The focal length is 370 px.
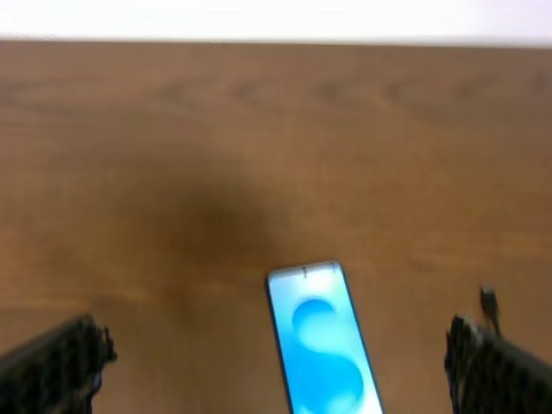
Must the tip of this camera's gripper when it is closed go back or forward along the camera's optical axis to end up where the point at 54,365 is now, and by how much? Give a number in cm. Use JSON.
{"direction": "back", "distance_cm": 1.8}

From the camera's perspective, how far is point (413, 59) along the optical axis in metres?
0.535

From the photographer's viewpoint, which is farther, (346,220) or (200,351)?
(346,220)

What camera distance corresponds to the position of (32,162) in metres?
0.383

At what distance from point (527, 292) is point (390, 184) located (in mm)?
177

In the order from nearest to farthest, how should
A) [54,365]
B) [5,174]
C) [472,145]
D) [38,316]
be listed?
[54,365] < [38,316] < [5,174] < [472,145]

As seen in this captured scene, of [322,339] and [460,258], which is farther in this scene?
[460,258]

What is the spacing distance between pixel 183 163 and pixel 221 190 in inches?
2.05

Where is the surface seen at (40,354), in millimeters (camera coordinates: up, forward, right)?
(-29, 73, -46)

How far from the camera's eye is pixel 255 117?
1.463 ft

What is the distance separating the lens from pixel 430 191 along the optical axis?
0.425m

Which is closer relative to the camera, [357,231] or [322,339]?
[322,339]

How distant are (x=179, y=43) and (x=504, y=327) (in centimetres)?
50.0

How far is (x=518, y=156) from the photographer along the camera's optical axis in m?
0.468

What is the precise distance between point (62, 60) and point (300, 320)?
41.4cm

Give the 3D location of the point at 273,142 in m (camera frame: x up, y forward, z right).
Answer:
(0.075, 0.432, -0.003)

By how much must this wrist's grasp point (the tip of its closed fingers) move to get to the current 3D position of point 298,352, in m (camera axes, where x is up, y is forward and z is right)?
(-0.090, 0.223, 0.019)

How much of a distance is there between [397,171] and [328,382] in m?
0.244

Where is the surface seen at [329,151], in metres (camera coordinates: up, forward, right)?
(0.065, 0.435, 0.062)

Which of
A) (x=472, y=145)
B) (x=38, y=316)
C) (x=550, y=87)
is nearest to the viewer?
(x=38, y=316)

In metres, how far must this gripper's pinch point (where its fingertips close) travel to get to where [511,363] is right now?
0.052

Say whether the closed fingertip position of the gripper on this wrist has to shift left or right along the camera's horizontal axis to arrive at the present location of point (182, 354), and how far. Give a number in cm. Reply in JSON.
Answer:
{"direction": "left", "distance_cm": 7.9}

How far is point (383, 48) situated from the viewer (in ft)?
1.764

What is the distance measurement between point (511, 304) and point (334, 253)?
0.185 metres

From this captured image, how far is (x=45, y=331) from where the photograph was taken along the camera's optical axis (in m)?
0.309

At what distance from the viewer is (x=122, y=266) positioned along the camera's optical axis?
34.2 cm

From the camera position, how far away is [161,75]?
46.0 centimetres
